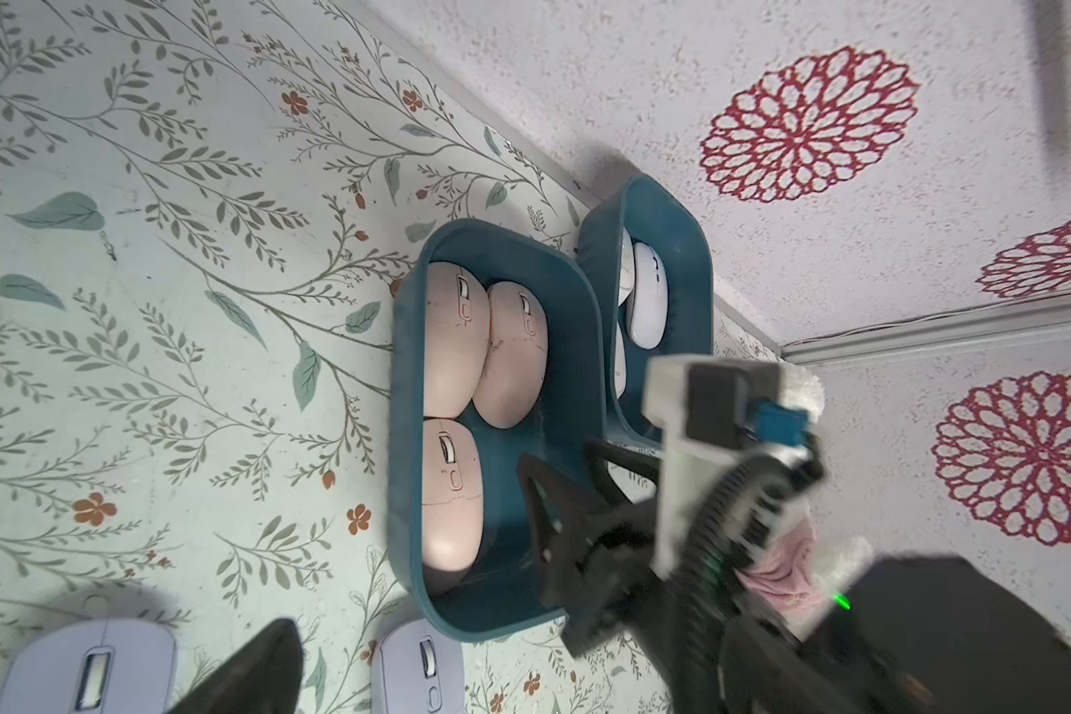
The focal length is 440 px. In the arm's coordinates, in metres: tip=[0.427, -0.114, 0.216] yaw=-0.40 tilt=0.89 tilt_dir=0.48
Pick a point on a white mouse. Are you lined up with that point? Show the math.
White mouse: pixel (647, 308)
Going straight down, the gripper lands at: (292, 536)
Gap right in the picture: about 0.332 m
Gap up in the picture: about 0.200 m
Picture right, in the arm's axes = (cos(yaw), sin(yaw)) = (cos(-0.40), sin(-0.40)) = (0.921, -0.389)
Picture up, in the arm's axes = (-sin(yaw), cos(yaw)) = (0.389, 0.921)
Move = gap right * picture right + gap up * picture up = 0.332 * (0.921, -0.389) + 0.200 * (0.389, 0.921) = (0.384, 0.055) m
Goal = tip + move = (0.427, -0.114) + (0.384, 0.055) = (0.811, -0.059) m
Distance to move = sqrt(0.384^2 + 0.055^2) = 0.388 m
Lined up (within 0.02 m)? 0.388 >= 0.02, so no
